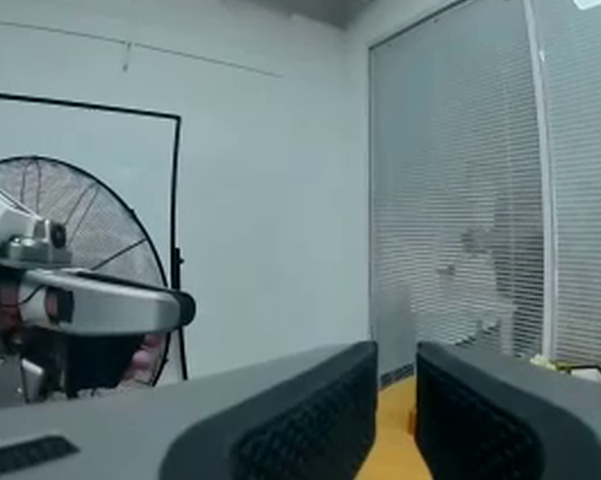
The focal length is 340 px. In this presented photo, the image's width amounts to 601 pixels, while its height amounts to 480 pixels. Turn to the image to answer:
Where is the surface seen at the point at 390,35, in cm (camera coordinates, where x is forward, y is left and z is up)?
(178.5, -48.8, 122.8)

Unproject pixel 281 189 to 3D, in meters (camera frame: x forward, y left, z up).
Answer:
(2.002, 0.116, 0.284)

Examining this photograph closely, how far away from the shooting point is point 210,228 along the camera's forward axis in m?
1.862

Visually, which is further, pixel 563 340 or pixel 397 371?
pixel 397 371

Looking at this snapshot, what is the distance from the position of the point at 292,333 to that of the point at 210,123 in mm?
1251

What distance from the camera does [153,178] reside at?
5.055ft

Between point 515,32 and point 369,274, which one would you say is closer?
point 515,32

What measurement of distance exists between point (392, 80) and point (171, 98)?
1.241 meters

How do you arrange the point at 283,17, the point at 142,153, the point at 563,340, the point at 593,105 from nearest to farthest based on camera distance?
1. the point at 593,105
2. the point at 563,340
3. the point at 142,153
4. the point at 283,17

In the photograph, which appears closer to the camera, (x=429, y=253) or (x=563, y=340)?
(x=563, y=340)

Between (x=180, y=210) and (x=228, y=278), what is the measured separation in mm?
428

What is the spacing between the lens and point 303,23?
6.612 feet

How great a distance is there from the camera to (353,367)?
3.90 inches

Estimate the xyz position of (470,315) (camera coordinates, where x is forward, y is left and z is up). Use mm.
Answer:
(1467, -762, -373)

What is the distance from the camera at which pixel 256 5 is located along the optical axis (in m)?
1.885

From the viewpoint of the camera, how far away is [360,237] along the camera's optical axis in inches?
83.89

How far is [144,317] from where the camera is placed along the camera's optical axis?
0.749ft

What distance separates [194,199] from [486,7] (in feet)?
5.716

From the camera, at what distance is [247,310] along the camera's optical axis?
1.947 m

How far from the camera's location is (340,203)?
213.5 cm

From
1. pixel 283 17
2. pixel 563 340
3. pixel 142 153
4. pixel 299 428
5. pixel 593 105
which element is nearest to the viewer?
pixel 299 428

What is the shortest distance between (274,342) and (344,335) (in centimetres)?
45.0

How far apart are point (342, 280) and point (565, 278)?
132.2cm
